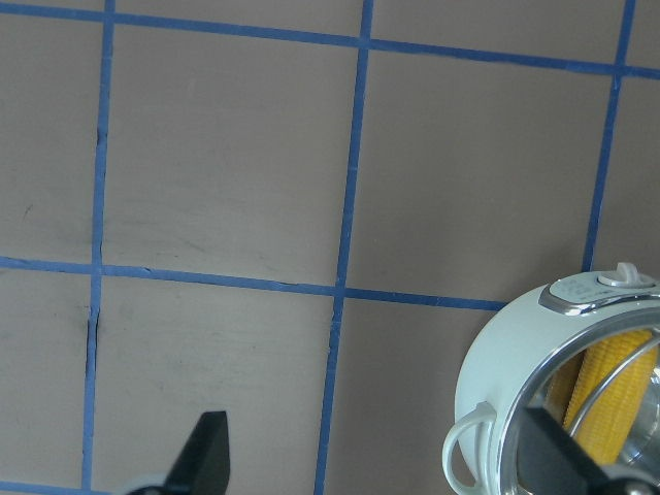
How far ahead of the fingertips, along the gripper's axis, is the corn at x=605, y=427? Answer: 22.2 centimeters
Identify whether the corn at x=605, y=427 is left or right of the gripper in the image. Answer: right
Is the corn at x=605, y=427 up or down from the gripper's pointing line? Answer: down
